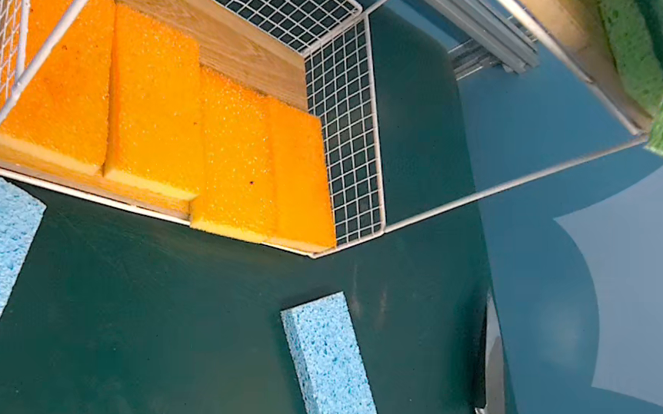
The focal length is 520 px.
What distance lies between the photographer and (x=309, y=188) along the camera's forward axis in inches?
17.21

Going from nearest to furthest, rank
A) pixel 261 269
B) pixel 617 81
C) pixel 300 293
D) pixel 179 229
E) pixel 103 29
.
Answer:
pixel 617 81, pixel 103 29, pixel 179 229, pixel 261 269, pixel 300 293

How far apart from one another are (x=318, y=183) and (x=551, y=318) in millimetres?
457

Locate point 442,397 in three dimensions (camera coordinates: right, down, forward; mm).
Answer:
(114, 196, 590)

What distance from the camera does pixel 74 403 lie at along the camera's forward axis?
0.879ft

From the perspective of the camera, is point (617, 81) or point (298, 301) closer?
point (617, 81)

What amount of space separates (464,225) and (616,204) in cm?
17.8

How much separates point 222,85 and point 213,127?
35mm

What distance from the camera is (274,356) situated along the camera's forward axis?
1.333 ft

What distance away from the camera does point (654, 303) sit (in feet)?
2.337

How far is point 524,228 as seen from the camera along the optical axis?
0.793m

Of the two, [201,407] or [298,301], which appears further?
[298,301]

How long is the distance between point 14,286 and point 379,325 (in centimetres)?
35.8

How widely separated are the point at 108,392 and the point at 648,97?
313mm

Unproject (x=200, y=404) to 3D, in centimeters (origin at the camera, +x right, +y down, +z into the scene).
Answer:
(-9.1, 12.8, 33.7)

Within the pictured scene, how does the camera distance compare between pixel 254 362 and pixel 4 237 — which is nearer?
pixel 4 237

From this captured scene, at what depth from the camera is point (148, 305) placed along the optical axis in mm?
323

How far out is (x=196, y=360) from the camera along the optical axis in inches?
13.54

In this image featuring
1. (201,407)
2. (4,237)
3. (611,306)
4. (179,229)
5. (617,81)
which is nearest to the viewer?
(4,237)

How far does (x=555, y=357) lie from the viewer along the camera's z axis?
0.752 m

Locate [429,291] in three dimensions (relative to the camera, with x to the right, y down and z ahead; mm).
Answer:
(103, 93, 624)

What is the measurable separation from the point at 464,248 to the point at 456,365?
152 mm

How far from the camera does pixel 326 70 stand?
0.540 metres
